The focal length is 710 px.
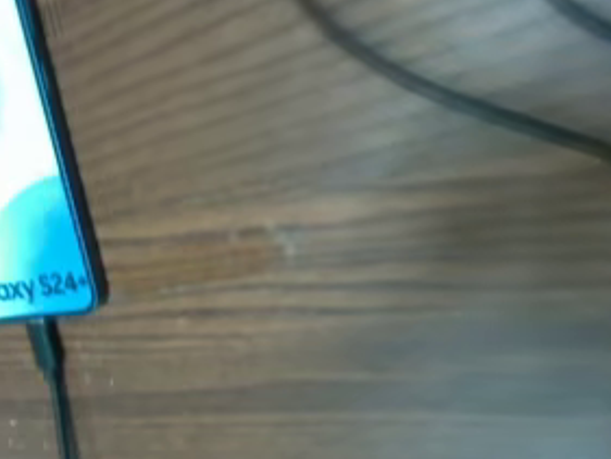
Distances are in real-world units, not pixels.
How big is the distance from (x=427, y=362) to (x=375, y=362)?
0.064ft

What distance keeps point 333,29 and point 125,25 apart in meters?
0.081

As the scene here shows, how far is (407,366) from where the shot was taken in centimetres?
25.5

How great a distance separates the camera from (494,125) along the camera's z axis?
0.751 feet

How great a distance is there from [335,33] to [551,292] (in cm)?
11.2

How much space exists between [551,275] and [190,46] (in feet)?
0.490

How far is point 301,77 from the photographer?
0.248 metres

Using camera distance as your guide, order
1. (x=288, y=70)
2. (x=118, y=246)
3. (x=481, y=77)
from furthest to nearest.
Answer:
(x=118, y=246), (x=288, y=70), (x=481, y=77)

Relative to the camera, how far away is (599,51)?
0.214 meters

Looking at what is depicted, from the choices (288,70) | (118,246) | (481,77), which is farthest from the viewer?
(118,246)

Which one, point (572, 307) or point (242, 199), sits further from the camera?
point (242, 199)

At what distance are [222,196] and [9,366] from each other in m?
0.141

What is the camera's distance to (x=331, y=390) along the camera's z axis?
0.268 m

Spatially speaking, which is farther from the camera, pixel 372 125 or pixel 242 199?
pixel 242 199

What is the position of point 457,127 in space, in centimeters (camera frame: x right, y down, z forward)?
(5.0, -3.3, 23.3)

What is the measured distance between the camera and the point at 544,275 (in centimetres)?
23.3

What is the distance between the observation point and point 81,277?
28.8cm

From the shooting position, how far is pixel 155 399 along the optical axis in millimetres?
298

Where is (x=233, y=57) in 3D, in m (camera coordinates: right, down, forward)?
(-0.025, -0.060, 0.255)

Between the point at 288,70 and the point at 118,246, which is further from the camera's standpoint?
the point at 118,246

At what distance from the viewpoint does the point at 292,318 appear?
268mm

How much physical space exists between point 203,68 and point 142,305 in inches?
3.89

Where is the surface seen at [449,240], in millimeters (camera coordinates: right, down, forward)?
(49, 4, 241)
